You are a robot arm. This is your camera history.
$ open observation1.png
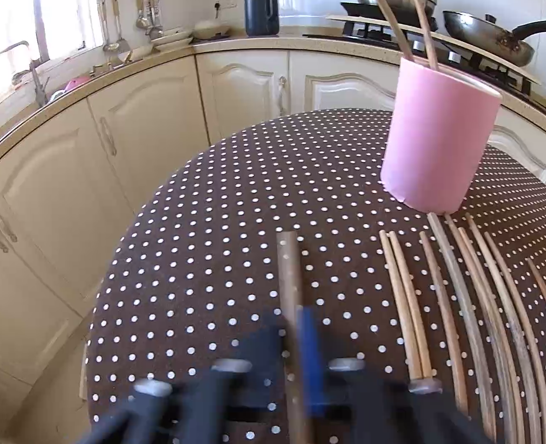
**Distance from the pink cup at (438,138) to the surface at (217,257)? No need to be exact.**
roughly 168mm

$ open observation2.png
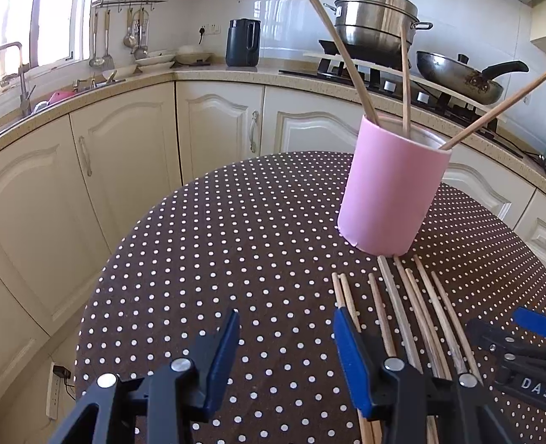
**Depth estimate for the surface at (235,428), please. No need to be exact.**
It's about 104mm away.

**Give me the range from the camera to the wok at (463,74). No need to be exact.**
I'd estimate 495mm.

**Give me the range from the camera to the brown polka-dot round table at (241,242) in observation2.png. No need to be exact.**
Maybe 222mm.

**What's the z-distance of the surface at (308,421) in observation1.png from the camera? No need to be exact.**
I'd estimate 88mm.

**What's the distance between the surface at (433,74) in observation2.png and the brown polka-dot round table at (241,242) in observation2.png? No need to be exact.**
They're about 802mm apart.

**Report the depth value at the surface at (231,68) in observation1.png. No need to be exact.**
Somewhere near 767mm.

